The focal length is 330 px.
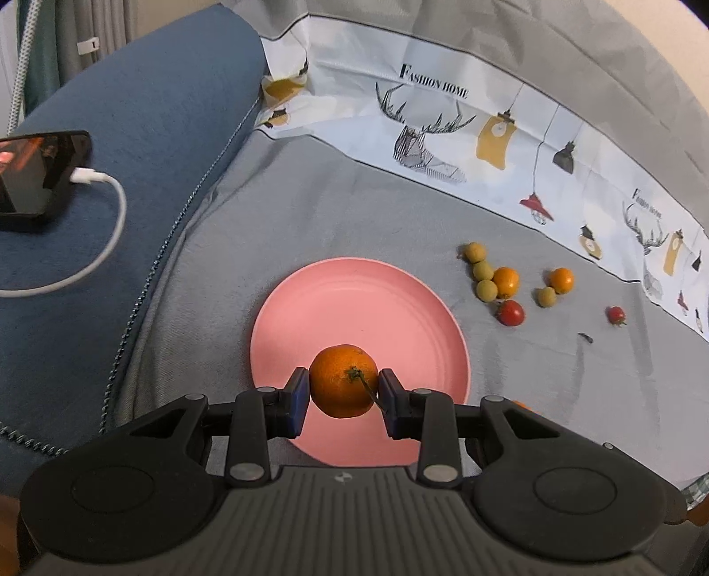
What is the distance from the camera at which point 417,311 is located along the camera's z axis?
321 mm

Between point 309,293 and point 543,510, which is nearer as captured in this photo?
point 543,510

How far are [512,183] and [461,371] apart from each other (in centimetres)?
39.5

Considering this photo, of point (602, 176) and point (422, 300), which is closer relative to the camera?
point (422, 300)

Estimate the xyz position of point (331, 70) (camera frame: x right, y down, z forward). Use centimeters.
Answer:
(-2.5, -37.9, 46.1)

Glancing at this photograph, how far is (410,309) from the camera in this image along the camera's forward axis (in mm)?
323

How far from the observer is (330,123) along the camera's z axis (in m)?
0.459

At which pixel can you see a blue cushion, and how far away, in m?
[133, 133], 0.194 m

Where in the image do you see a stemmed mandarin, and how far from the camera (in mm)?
(344, 381), 131 mm

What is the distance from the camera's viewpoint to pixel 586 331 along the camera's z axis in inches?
15.42

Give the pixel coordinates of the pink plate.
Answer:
(333, 301)

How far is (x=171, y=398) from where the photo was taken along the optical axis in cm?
22.2

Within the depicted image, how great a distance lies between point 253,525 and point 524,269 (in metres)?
0.467

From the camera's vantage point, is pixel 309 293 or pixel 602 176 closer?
pixel 309 293

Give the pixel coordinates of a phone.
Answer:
[40, 173]

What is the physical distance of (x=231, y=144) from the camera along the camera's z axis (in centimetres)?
36.9

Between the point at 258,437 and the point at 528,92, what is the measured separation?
64.1 cm

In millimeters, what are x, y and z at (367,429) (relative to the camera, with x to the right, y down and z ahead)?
(18, 113, 262)

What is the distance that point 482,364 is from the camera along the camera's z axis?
326 millimetres

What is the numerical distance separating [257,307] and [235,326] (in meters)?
0.028

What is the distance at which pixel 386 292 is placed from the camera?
0.327m
